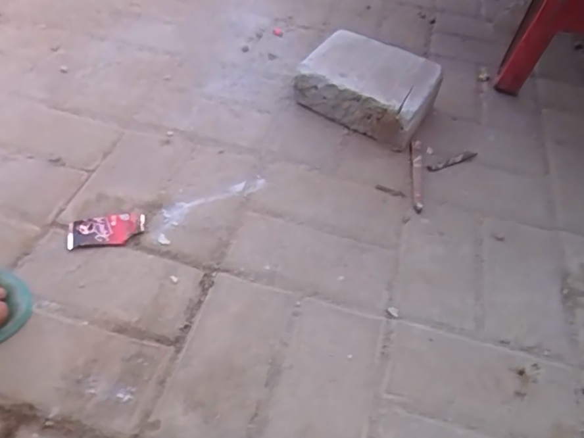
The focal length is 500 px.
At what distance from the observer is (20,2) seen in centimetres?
90.9

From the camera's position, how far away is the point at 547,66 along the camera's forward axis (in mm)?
1000

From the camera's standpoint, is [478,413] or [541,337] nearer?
[478,413]

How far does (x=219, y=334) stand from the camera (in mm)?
530

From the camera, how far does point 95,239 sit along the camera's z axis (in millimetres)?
586

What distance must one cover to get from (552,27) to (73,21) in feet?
2.534

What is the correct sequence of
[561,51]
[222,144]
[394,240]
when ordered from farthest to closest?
[561,51]
[222,144]
[394,240]

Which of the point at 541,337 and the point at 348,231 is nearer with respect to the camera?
the point at 541,337

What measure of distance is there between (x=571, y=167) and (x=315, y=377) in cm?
52.6

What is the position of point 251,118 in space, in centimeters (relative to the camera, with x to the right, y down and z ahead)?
(-6.4, -15.9, 78.4)

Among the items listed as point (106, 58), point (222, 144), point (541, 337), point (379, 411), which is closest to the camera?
point (379, 411)

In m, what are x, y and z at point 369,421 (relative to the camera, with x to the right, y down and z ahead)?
(0.075, 0.195, 0.481)

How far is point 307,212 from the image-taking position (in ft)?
2.148

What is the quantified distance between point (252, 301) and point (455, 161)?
1.223 feet

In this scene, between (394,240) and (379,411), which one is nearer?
(379,411)

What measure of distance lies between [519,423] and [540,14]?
51.2 cm

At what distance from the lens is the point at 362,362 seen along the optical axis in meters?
0.519

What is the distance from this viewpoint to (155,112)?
2.459ft

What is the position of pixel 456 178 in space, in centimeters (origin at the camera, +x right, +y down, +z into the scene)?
(23.5, -5.8, 71.5)

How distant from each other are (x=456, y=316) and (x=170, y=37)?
71.2 cm

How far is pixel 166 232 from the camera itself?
613 millimetres

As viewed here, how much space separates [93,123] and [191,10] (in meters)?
0.405

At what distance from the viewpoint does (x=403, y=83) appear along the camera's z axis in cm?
73.7
